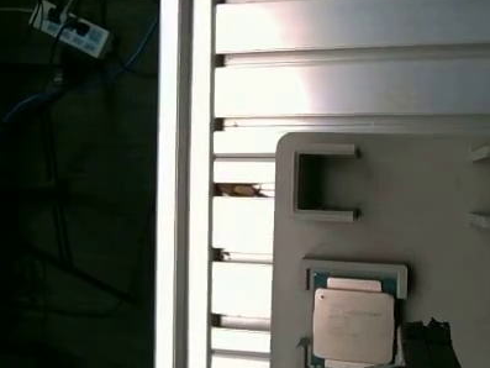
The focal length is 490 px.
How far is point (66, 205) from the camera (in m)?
1.250
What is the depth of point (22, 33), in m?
1.302
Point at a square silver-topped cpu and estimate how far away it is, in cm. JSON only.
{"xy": [353, 321], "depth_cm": 26.4}
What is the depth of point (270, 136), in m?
0.290
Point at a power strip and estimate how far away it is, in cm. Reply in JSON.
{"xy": [95, 40], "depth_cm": 121.1}
